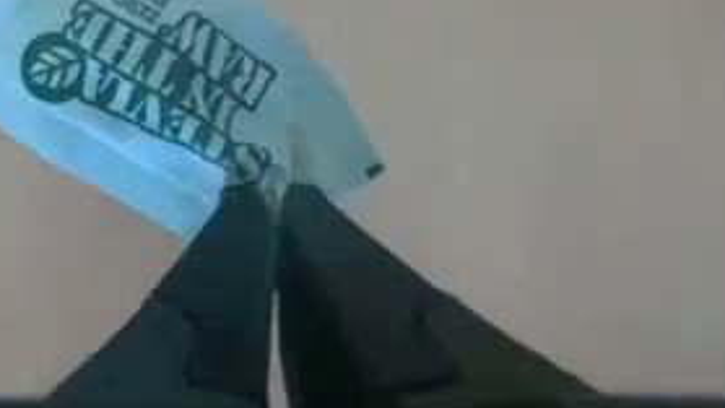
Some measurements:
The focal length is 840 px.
Which is nearest the camera out of the surface at (x=666, y=292) and the green-and-white Stevia packet at (x=133, y=74)?
Answer: That's the green-and-white Stevia packet at (x=133, y=74).
Depth to the surface at (x=513, y=320), please. [centimetres]
Answer: It's roughly 16.8 centimeters from the lens.
From this vantage point, how far off is the surface at (x=120, y=253), in centimetres?
Answer: 16.4 centimeters from the camera.
Depth of the surface at (x=541, y=248) from the viewer, in centimetres?
Answer: Roughly 17.0 centimeters from the viewpoint.
